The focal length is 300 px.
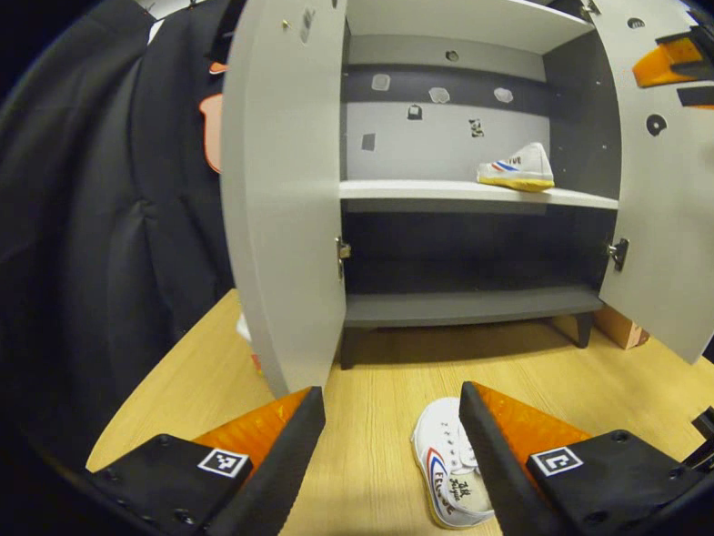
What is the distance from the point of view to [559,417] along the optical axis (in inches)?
11.57

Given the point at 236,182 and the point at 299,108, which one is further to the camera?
the point at 299,108

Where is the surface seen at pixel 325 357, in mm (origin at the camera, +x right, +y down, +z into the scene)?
(-34, 104, 285)

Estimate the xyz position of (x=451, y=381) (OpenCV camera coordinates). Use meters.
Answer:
(0.147, 0.212, 0.420)

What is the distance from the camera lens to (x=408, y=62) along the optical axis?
48.5cm

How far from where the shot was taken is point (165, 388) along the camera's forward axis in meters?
0.389

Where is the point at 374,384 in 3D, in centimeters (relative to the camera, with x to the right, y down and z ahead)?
(2.3, 21.4, 43.7)

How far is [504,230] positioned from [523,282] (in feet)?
0.593

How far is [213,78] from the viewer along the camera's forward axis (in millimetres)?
637

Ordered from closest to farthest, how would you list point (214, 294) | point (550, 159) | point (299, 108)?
point (299, 108) < point (550, 159) < point (214, 294)

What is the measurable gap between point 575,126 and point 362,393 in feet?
2.317

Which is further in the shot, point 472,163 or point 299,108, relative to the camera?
point 472,163

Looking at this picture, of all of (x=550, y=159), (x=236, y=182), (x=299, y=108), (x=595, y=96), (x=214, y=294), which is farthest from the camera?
(x=214, y=294)

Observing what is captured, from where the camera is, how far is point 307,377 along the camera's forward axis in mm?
220

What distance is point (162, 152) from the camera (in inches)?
27.19

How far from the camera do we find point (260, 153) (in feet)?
0.442

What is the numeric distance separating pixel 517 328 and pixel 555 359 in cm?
12.6

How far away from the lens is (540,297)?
1.392ft

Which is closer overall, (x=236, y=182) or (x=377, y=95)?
(x=236, y=182)

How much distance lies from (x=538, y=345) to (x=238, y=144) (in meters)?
0.589

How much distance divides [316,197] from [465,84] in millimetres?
531

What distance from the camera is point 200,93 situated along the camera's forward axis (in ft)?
2.167

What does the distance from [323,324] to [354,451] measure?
20.7cm
